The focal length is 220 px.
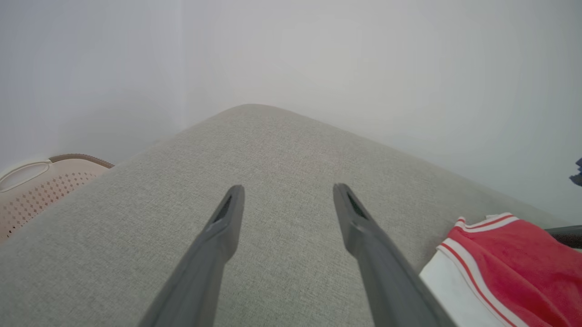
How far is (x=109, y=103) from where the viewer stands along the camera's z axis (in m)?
0.540

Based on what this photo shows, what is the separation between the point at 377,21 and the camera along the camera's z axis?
43.2 centimetres

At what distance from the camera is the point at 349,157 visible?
0.331 m

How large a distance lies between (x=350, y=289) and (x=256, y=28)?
530 millimetres

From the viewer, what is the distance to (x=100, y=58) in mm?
478

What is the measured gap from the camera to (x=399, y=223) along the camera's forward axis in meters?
0.244

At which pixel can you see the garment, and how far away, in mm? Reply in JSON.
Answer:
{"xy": [509, 263], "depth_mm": 215}

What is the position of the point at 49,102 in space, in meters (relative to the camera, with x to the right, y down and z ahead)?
(-0.502, -0.113, 0.440)

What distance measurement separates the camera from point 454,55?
42.0 cm

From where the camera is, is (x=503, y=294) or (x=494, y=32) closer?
(x=503, y=294)

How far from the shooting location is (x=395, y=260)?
61 millimetres

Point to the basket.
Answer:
(36, 186)

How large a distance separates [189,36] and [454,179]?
654 mm

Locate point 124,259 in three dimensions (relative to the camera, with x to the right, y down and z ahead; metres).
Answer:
(-0.142, 0.089, 0.186)

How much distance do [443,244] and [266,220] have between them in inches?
7.27

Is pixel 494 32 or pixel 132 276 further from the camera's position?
pixel 494 32

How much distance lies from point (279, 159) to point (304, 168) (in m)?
0.037

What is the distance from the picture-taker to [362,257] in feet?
0.232

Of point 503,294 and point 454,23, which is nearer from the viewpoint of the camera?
point 503,294
